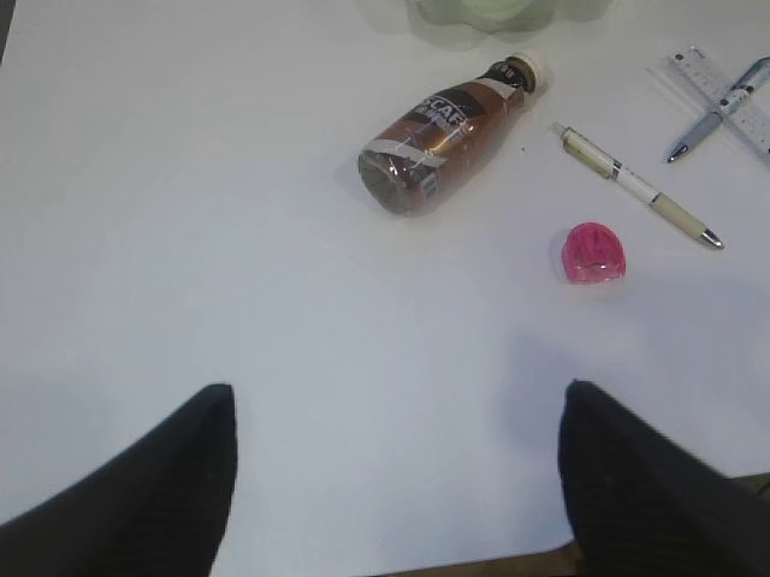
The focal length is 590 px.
Q1. Tell me the sideways distance I'd have to cover to line up with the pen. (in millimetres)
A1. 176 millimetres right.

Q2. Am I to the right of the bottle, meaning I should slide left?
A2. Nope.

Q3. depth of the bottle
(in millimetres)
A3. ~403 millimetres.

Q4. How far away along the pointing direction is the pen from the gripper fingertips? (in millimetres)
A4. ~321 millimetres.

